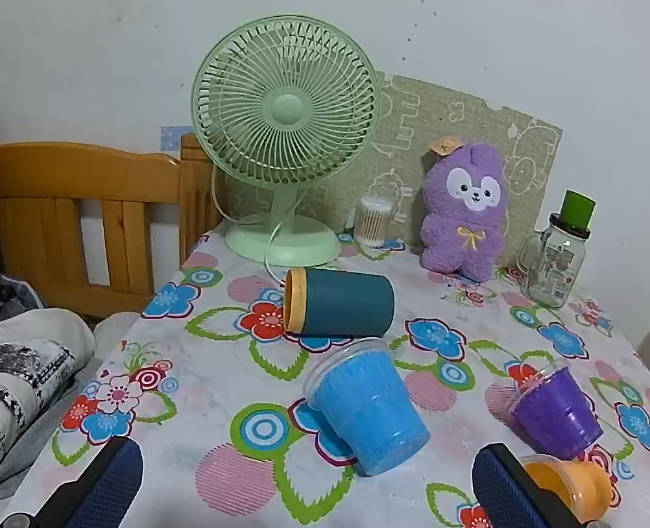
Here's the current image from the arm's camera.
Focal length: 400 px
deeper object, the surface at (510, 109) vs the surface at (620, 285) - The surface at (620, 285)
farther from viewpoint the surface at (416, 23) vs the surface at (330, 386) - The surface at (416, 23)
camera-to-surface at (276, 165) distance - 0.458 m
